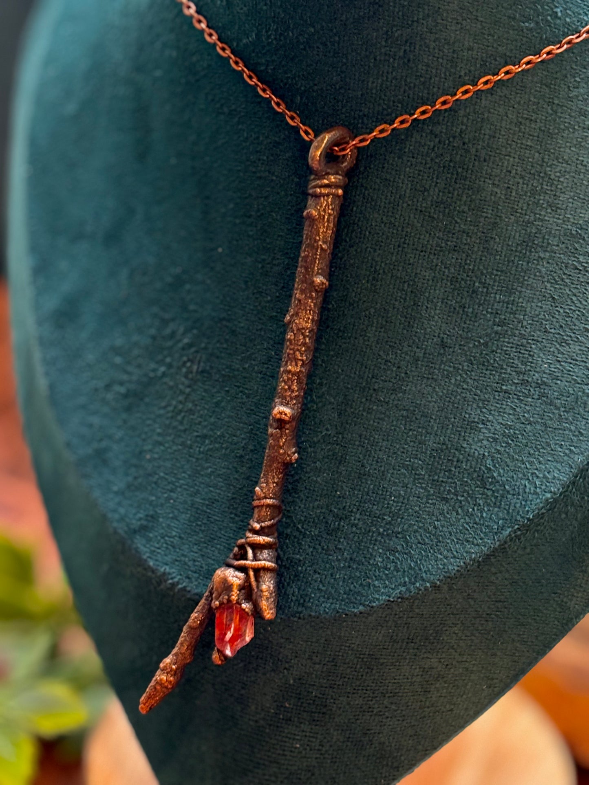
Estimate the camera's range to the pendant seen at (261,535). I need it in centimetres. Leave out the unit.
14.9

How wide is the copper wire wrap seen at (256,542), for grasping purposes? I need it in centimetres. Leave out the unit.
0.5

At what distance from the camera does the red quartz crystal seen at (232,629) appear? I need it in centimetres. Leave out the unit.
14.4

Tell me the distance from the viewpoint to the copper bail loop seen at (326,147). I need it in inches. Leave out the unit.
6.0

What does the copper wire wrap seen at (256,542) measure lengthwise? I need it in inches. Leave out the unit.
0.5

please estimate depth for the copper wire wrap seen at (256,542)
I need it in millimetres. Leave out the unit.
148

